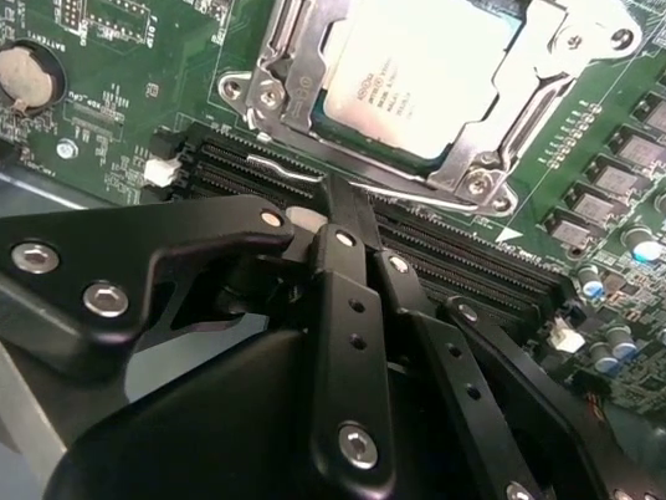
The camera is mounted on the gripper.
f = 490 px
What's the camera's distance to the spot at <103, 24>? (Unit: centimeters) Roughly is fine. Leave out the unit.
15

What's the camera's distance to the spot at <621, 47>? (Unit: centimeters) Roughly is fine. Leave out the unit.
13

What's the camera's distance to the spot at <516, 152>? (Unit: centimeters) Roughly is fine. Leave out the unit.
15

What's the camera's distance to the spot at <660, 34>? (Unit: centimeters) Roughly is fine. Leave out the unit.
13

What's the camera's distance to the spot at <466, 499>? (Unit: centimeters) Roughly is fine. Leave out the unit.
7

